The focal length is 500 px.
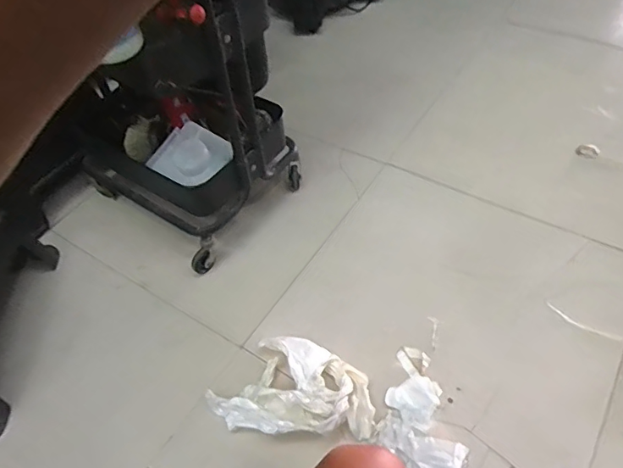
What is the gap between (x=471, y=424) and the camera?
0.865 metres

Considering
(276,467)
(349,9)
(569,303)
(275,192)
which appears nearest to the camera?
(276,467)

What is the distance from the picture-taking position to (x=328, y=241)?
3.784ft

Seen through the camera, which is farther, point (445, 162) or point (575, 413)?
point (445, 162)

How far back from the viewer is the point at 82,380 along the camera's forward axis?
0.957 m

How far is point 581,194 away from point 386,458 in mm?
988

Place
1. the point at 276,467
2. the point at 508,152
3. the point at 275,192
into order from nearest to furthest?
the point at 276,467
the point at 275,192
the point at 508,152

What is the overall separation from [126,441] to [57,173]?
30.74 inches

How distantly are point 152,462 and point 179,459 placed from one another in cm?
4.8

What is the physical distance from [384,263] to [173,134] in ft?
1.780

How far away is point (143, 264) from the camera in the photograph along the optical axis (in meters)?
1.159

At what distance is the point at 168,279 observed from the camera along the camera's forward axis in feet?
3.734

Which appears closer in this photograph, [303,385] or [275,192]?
[303,385]

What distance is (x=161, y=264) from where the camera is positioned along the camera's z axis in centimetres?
115.0

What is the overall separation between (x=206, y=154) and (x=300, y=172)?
0.931 feet

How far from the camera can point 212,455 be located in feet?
2.788

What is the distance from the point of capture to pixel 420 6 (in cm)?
181.8

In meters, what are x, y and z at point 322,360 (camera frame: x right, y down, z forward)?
(0.021, 0.233, 0.921)

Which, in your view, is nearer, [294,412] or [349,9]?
[294,412]

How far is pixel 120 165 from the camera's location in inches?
56.51

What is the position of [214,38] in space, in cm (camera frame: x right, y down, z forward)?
(-16.2, -32.5, 82.9)

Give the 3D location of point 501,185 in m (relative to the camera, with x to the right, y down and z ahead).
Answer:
(0.512, -0.131, 1.366)

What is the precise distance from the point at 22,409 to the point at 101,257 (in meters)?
0.374
